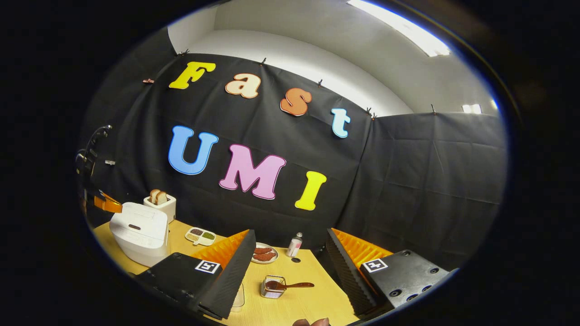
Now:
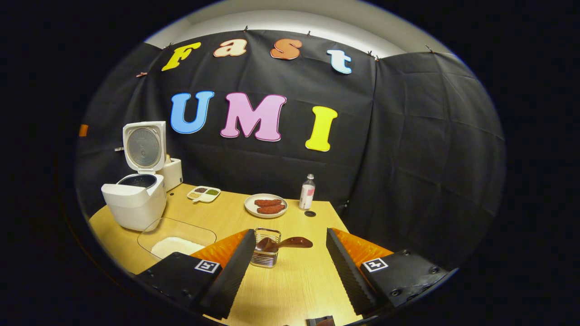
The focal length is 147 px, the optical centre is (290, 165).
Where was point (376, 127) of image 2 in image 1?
[357, 189]
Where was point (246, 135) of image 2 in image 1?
[244, 190]
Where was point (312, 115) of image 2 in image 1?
[305, 179]
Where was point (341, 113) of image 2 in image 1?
[330, 178]
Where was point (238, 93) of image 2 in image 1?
[242, 146]
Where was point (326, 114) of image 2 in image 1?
[317, 179]
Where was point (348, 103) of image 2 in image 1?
[337, 168]
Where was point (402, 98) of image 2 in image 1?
[386, 166]
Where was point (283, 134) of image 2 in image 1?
[278, 194]
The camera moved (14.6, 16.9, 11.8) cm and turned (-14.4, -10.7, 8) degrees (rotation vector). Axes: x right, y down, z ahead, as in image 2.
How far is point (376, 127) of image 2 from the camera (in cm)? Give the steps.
Match in image 1: (357, 189)
Lens distortion: too large to triangulate
Estimated depth ≈ 87.8 cm
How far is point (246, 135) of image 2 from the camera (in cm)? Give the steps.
Match in image 1: (244, 190)
Lens distortion: too large to triangulate
Estimated depth ≈ 80.8 cm
